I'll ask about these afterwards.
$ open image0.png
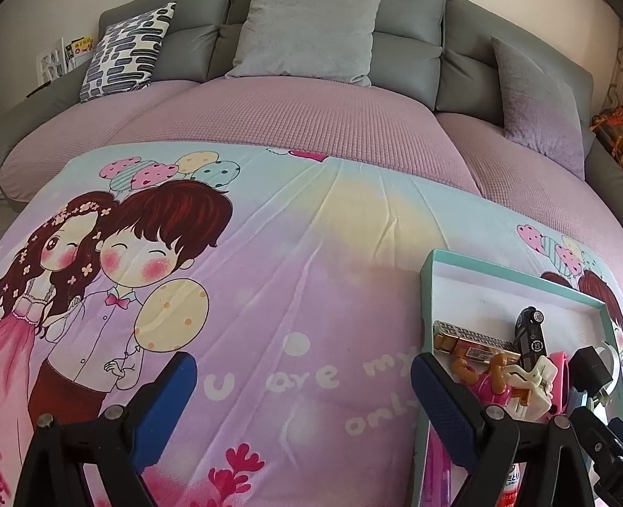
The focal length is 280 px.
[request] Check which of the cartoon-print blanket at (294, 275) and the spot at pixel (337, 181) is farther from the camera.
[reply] spot at pixel (337, 181)
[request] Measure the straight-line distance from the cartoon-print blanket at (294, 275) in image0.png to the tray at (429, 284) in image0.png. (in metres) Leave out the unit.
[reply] 0.106
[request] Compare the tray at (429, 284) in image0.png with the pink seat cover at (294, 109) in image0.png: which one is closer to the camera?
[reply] tray
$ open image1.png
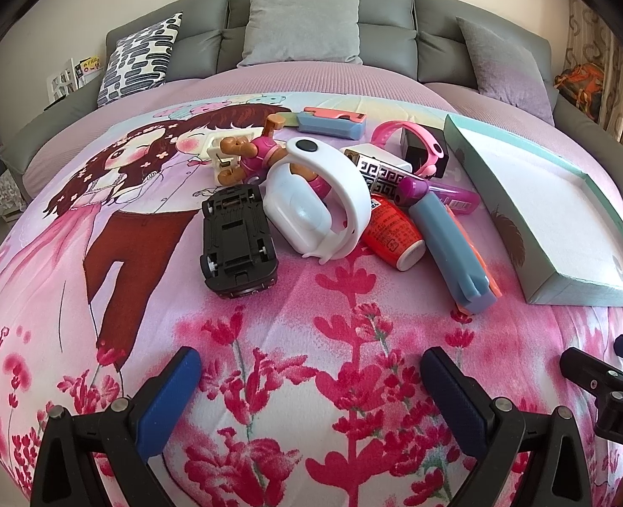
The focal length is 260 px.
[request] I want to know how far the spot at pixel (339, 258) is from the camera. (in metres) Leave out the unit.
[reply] 0.140
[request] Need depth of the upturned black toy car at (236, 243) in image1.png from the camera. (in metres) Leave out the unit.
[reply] 0.116
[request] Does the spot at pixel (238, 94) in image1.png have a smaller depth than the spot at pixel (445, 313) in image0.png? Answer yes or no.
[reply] No.
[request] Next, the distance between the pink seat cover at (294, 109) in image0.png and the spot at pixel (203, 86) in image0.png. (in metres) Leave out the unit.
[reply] 0.348
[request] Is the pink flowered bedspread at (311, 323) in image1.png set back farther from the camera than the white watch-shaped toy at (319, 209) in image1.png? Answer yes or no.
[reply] No.
